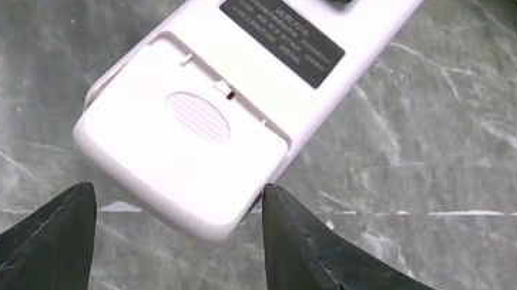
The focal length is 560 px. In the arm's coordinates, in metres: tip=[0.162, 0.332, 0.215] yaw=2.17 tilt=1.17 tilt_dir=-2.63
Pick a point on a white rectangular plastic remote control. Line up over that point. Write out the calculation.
White rectangular plastic remote control: at (208, 108)
Going straight down, the gripper lands at: (175, 200)
Gap right in the picture ~ 0.008 m
Gap up in the picture ~ 0.025 m
Picture right, in the arm's axes = (cos(yaw), sin(yaw)) = (cos(2.17), sin(2.17)) = (-0.564, 0.826)
Picture up, in the arm's axes = (-sin(yaw), cos(yaw)) = (-0.826, -0.564)
Move = gap right * picture right + gap up * picture up = 0.008 * (-0.564, 0.826) + 0.025 * (-0.826, -0.564) = (-0.025, -0.007) m
Goal = tip + move = (0.162, 0.332) + (-0.025, -0.007) = (0.137, 0.325) m
Distance to move = sqrt((-0.025)**2 + (-0.007)**2) = 0.026 m
Lined up before moving (within 0.02 m)? 0.026 >= 0.02, so no
